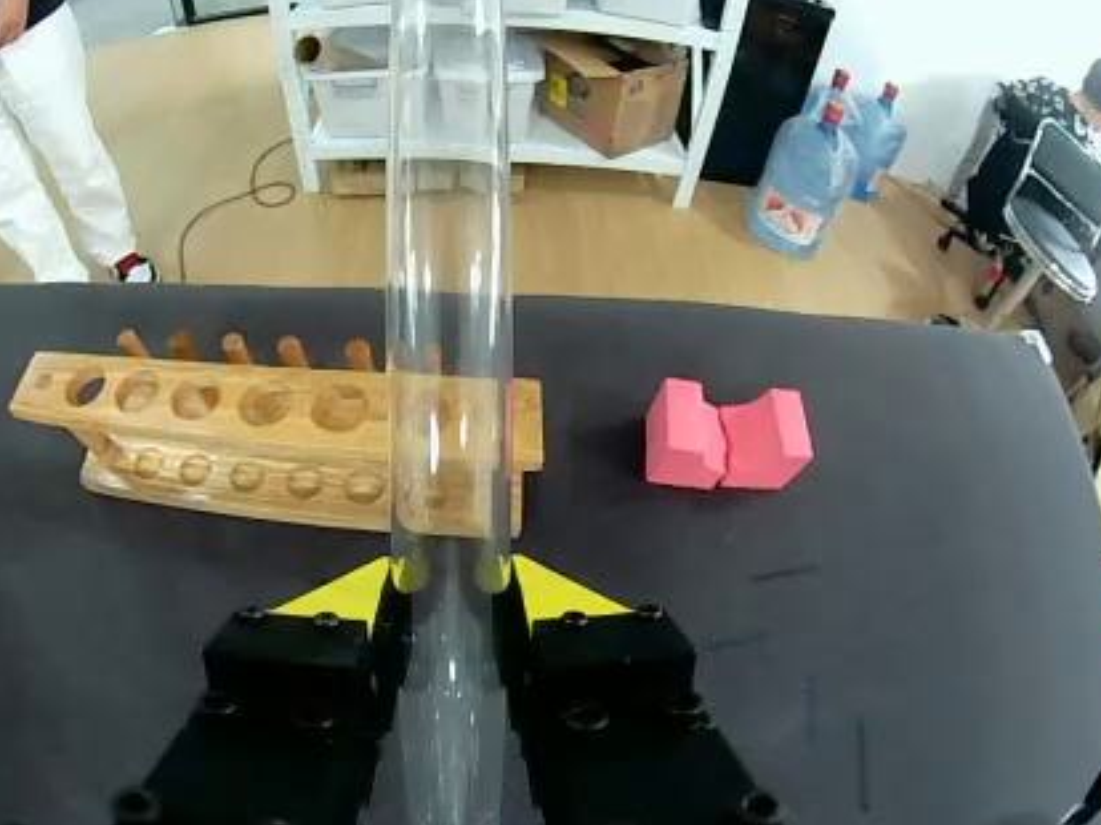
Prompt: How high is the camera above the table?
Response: 10.3 inches

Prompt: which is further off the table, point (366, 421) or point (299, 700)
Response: point (299, 700)

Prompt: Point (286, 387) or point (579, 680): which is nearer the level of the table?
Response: point (286, 387)

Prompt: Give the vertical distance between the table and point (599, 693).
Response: 7.1 inches

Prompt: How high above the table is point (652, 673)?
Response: 7.2 inches

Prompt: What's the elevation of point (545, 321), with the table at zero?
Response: 0.0 inches

